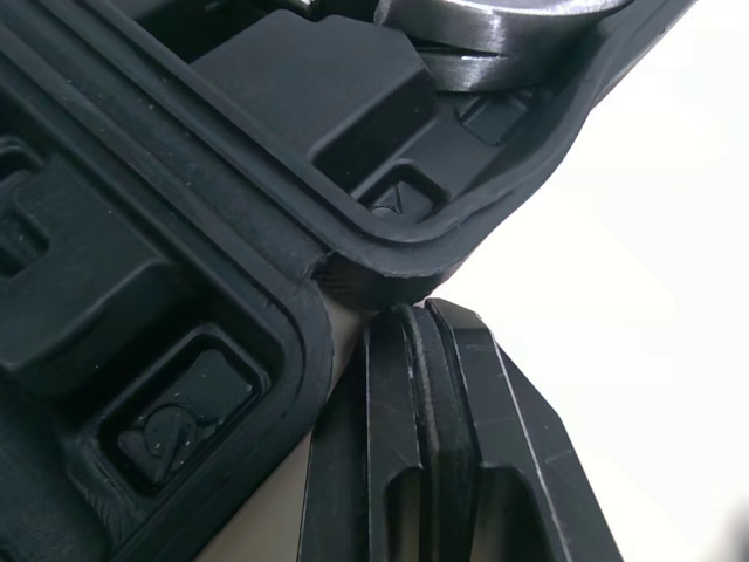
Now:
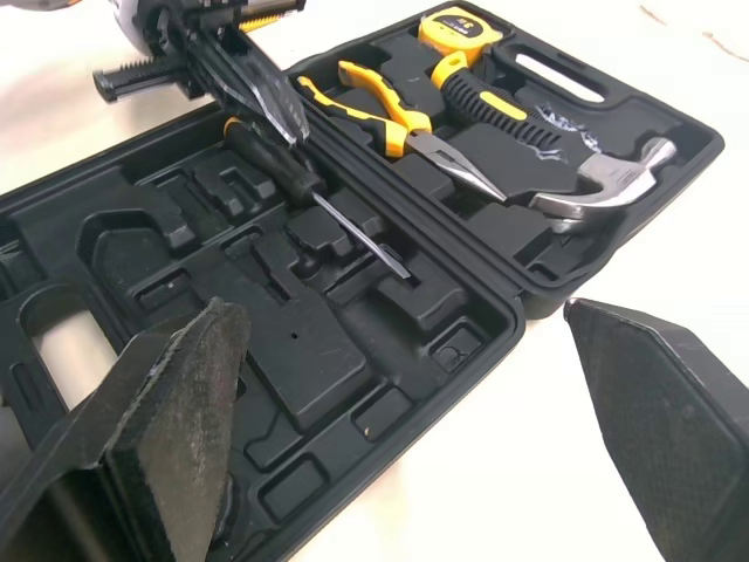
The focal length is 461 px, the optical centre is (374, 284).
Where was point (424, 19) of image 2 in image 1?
out of view
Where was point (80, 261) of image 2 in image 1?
out of view
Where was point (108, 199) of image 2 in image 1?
out of view
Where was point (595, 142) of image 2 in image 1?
out of view
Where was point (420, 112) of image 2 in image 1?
out of view
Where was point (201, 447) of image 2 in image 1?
on the gripper
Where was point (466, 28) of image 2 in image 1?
out of view
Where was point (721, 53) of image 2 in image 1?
out of view
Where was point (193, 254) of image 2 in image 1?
out of view
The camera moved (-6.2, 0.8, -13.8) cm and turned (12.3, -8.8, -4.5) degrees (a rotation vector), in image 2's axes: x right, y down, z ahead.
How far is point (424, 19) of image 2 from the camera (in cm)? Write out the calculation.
Match in image 1: out of view, so can't triangulate
Estimated depth ≈ 34.2 cm
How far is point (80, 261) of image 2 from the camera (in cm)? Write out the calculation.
Match in image 1: out of view, so can't triangulate
Estimated depth ≈ 21.2 cm
